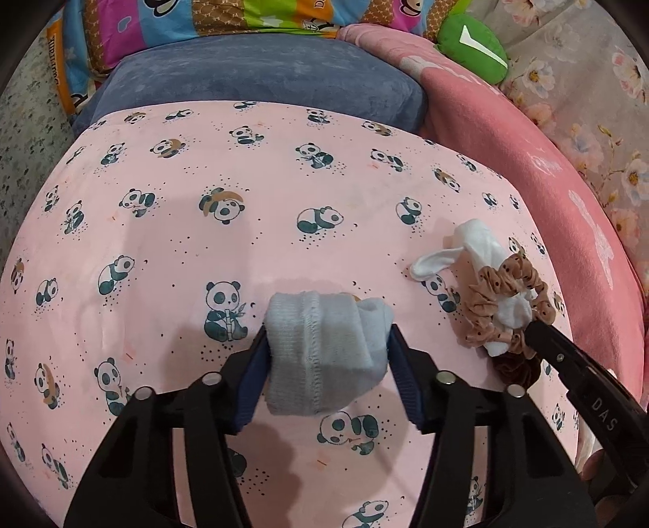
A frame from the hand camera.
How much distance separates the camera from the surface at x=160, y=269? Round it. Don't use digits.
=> Five inches
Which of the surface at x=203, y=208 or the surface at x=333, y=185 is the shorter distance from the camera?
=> The surface at x=203, y=208
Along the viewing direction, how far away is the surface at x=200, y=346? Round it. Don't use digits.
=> Five inches
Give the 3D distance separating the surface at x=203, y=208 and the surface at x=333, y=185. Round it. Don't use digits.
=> Four inches
